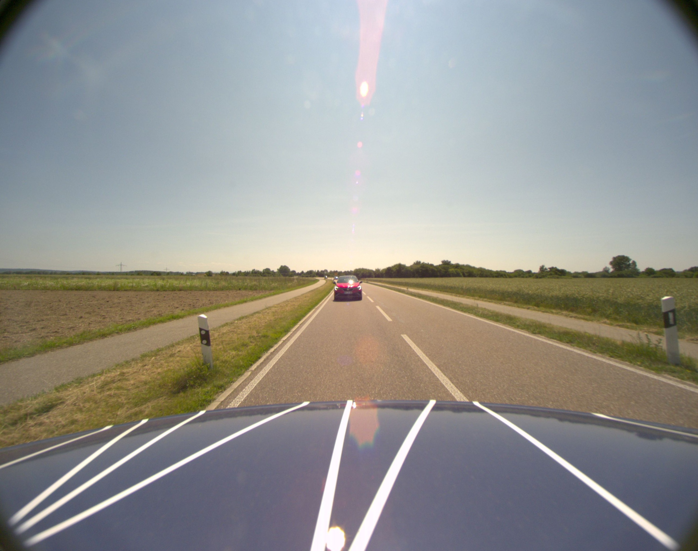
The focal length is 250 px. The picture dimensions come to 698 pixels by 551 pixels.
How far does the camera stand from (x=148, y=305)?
57.7 feet

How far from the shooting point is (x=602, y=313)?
11.2 meters

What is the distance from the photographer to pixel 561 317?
12.0m

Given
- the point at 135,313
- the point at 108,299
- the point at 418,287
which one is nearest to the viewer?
the point at 135,313

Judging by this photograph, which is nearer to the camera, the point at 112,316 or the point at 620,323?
the point at 620,323

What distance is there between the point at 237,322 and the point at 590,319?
1570cm

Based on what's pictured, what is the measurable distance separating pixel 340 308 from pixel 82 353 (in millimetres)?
8875

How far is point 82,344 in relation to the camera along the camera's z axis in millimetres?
7155

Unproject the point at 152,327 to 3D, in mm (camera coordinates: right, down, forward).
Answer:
(-7742, 1942, 9609)

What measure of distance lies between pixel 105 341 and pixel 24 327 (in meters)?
6.61

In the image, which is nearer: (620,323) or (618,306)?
(620,323)

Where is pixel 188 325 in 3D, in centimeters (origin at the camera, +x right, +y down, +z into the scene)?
(-681, 196, 1030)

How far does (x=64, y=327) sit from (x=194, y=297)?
44.8ft

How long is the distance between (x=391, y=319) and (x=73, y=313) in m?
17.6

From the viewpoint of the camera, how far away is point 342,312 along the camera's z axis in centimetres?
1123

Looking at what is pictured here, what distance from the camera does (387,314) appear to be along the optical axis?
406 inches

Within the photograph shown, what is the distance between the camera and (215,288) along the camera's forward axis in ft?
117

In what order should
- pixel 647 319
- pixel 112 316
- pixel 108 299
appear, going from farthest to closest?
pixel 108 299 > pixel 112 316 > pixel 647 319

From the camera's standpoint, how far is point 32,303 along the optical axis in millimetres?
18814

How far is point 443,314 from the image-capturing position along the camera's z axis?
9899mm

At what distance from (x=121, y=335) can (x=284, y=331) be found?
5755mm

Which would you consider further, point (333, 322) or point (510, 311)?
point (510, 311)

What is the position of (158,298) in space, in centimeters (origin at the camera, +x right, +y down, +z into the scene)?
(-1763, 188, 2253)
